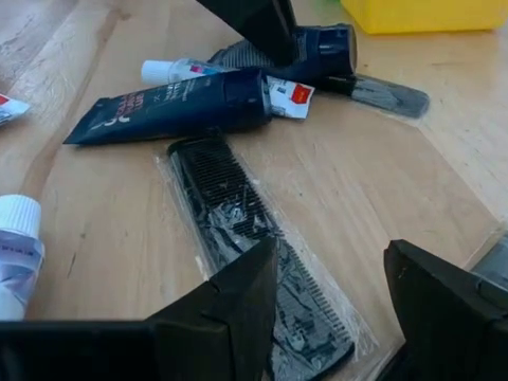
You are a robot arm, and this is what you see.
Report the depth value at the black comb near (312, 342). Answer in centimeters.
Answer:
10.4 centimeters
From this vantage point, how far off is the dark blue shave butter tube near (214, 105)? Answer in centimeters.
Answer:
16.8 centimeters
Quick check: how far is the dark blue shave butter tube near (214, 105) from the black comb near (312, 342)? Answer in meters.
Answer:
0.118 meters
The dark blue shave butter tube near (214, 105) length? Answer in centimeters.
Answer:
10.1 centimeters
